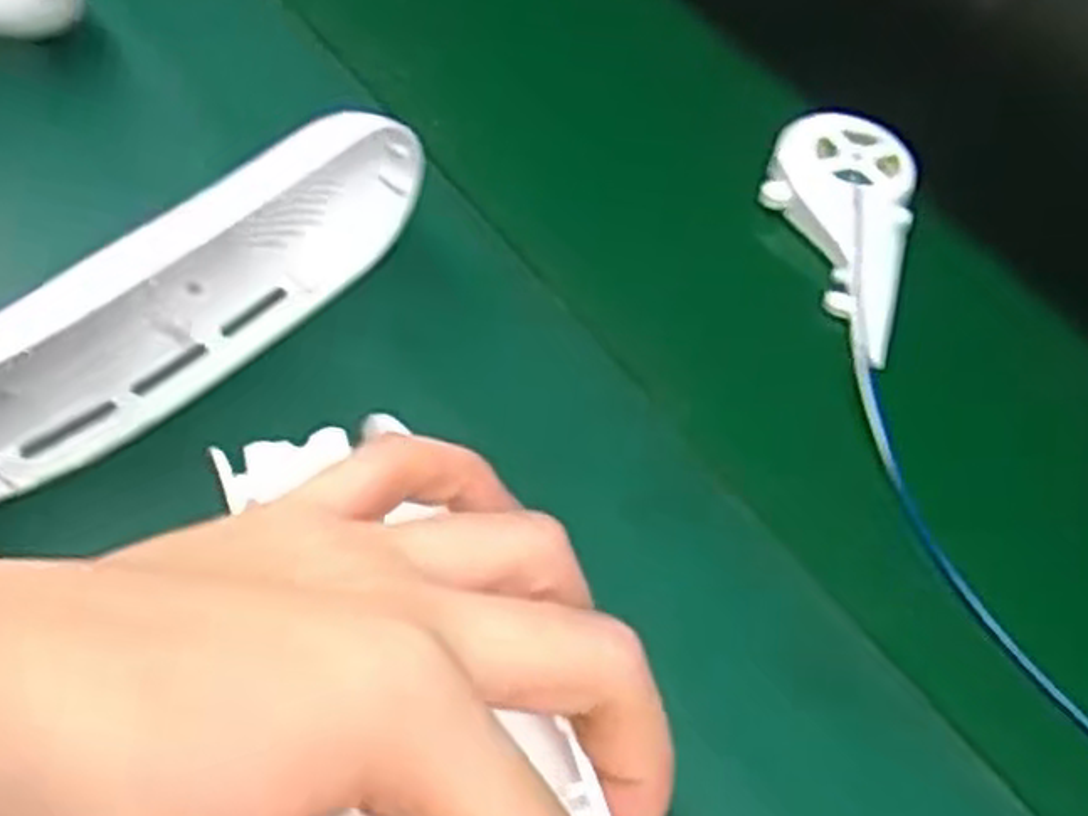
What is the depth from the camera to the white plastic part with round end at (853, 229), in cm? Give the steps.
Opposite edges: (908, 150), (871, 366)
Real size across the view ≈ 6.9 cm
Size in the image = sqrt((908 - 871)^2 + (366 - 150)^2) = 219 px
Focal length ≈ 1200 px
Depth = focal length * real size / size in the image = 1200 * 6.9 / 219 = 37.8 cm
